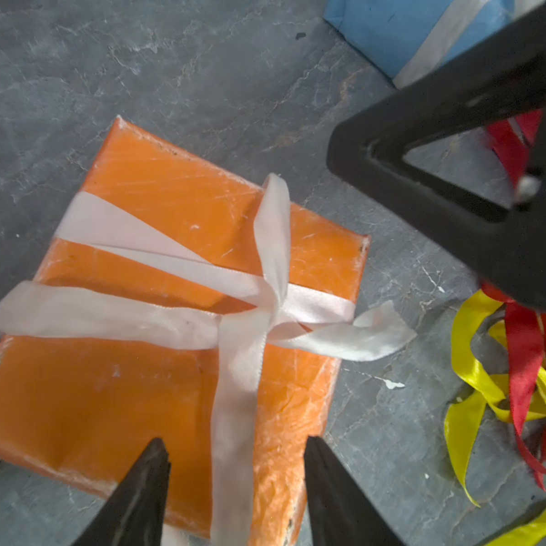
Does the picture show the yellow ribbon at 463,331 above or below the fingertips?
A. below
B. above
B. above
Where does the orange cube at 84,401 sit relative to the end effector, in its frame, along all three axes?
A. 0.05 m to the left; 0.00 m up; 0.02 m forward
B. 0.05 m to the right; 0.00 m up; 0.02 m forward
A. 0.05 m to the left; 0.00 m up; 0.02 m forward
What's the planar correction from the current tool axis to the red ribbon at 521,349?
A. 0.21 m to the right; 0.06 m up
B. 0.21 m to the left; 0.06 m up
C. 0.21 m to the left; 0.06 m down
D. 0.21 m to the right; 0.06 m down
D. 0.21 m to the right; 0.06 m down
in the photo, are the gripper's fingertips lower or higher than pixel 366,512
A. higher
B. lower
A. higher
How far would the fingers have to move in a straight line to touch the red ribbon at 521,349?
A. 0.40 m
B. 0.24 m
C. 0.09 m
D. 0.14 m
B. 0.24 m
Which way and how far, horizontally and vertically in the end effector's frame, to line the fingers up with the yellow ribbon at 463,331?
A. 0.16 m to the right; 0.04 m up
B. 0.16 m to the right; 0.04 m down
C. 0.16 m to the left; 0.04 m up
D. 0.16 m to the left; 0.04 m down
B. 0.16 m to the right; 0.04 m down
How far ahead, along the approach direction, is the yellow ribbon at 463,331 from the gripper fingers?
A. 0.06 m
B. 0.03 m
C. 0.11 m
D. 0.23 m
C. 0.11 m
